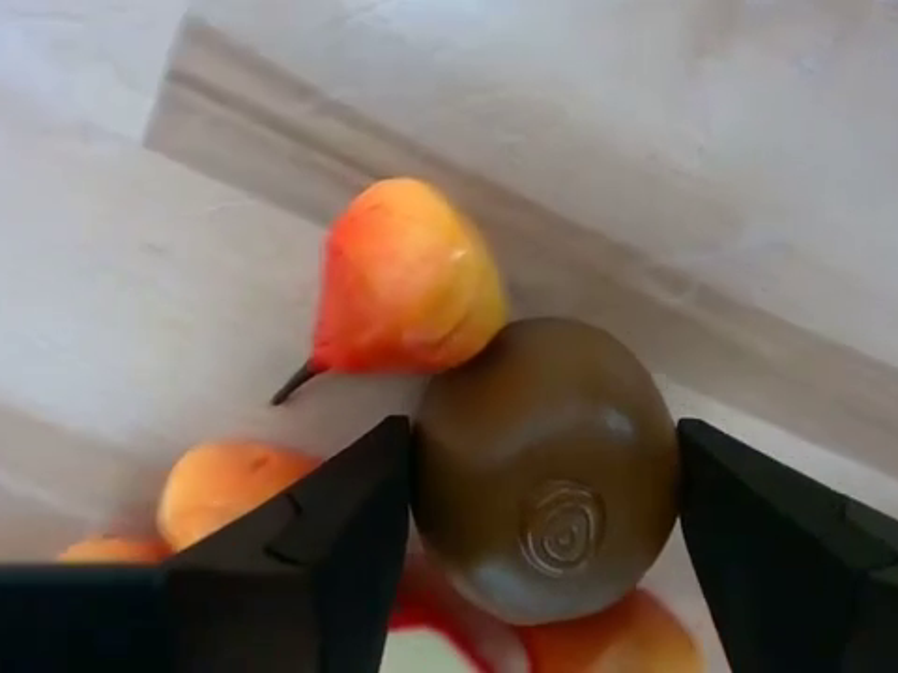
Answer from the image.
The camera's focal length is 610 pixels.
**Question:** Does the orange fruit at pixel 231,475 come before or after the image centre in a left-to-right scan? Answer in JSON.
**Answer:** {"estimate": "before"}

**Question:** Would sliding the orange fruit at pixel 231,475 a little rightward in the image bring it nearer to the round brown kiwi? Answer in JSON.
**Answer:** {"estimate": "yes"}

